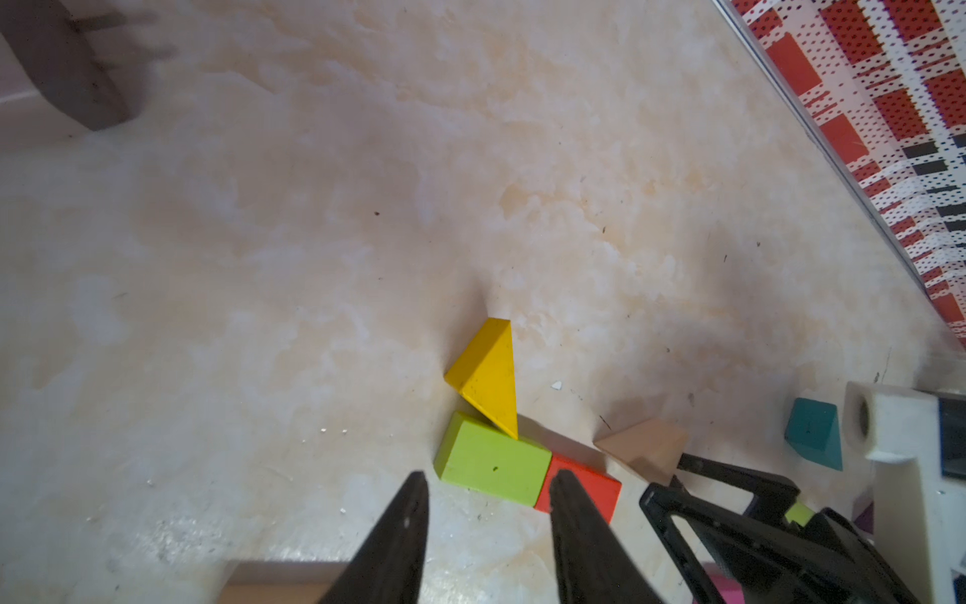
Q1. Which side of the fingers is the plain wood block @ (x=645, y=447) on, and how far over?
A1. Looks like 3.9 inches to the right.

Q2. With 7 inches more along my pointing direction, would I still be short of the plain wood block @ (x=645, y=447)? (yes/no)
A2. no

